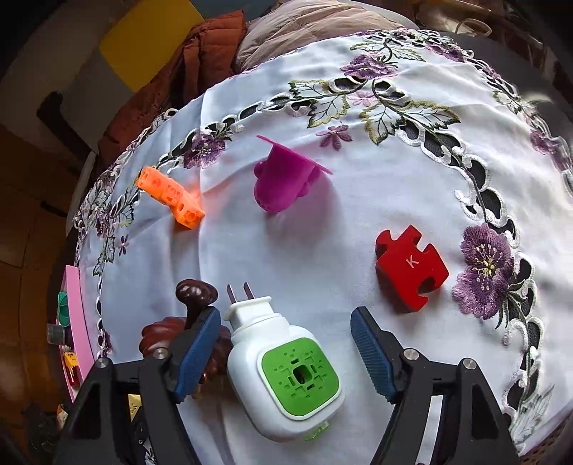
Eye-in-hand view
I want to know how far the brown wooden massager seen at (193,304) is from the camera.
=> 4.2 inches
how far the brown wooden massager seen at (193,304) from the surface at (365,138)
=> 6.6 inches
what is distance of the surface at (310,240) to the camera
=> 5.7 inches
Is the surface at (365,138) more than 3.3 inches from where the picture was taken?
=> yep
Who's closer to the camera, the surface at (332,84) or the surface at (281,303)?
=> the surface at (281,303)
